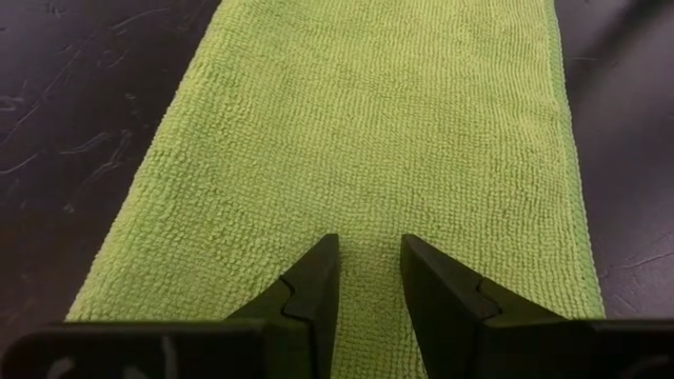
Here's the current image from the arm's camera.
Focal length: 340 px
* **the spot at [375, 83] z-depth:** 14 cm.
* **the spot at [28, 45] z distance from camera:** 12 cm.
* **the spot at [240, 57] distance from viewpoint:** 14 cm.
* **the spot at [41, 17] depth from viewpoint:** 13 cm.
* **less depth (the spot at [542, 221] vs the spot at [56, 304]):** The spot at [56, 304].
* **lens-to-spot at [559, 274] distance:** 12 cm.
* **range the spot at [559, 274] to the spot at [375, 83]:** 10 cm.
